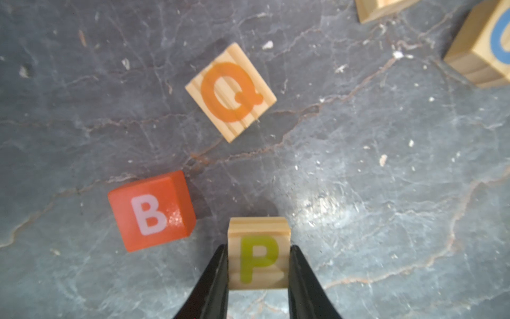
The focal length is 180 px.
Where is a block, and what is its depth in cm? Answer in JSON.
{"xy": [231, 92], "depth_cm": 7.9}
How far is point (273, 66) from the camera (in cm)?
9.2
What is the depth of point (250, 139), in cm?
9.6
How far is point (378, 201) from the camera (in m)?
0.107
